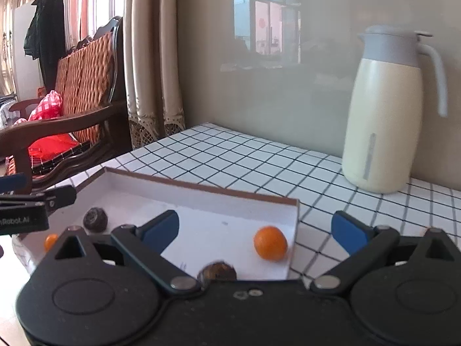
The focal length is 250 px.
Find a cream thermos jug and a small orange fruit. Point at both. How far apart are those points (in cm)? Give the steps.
Cream thermos jug: pixel (385, 116), depth ≈ 33.3 cm
Small orange fruit: pixel (270, 243), depth ≈ 25.2 cm
Offset across the image ≈ 23.8 cm
Depth offset = 33.3 − 25.2 = 8.1 cm
Distance = √(offset across the image² + depth offset²) = √(23.8² + 8.1²) = 25.1 cm
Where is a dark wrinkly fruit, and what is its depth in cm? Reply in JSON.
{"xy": [95, 219], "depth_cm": 27.9}
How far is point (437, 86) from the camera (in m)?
0.36
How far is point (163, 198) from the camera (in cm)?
35.7
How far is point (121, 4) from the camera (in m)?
1.07
